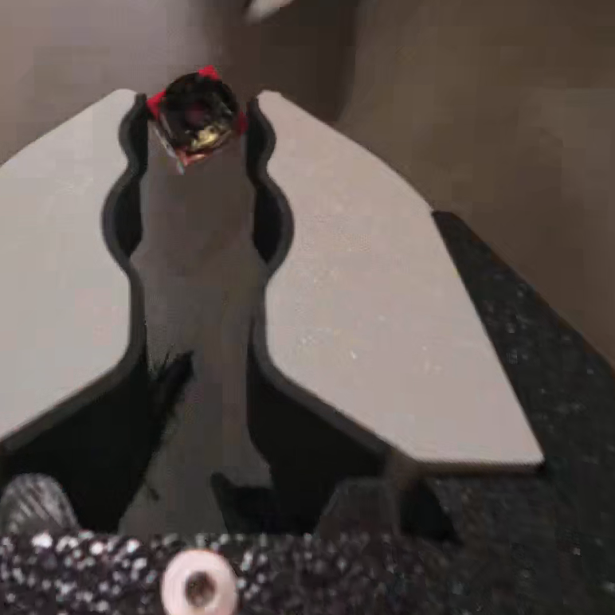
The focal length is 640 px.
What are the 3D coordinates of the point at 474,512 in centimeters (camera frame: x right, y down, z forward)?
(1.4, 1.7, 6.9)

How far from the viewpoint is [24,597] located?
53mm

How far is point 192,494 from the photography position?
16.6 cm

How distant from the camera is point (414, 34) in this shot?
21.4 cm

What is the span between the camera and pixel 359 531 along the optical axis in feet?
0.21

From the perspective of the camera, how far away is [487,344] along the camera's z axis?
82 millimetres

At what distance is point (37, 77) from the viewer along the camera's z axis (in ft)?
0.62

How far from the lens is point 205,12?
0.21 metres

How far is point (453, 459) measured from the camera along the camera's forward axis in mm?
72

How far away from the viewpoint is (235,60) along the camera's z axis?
0.662 ft
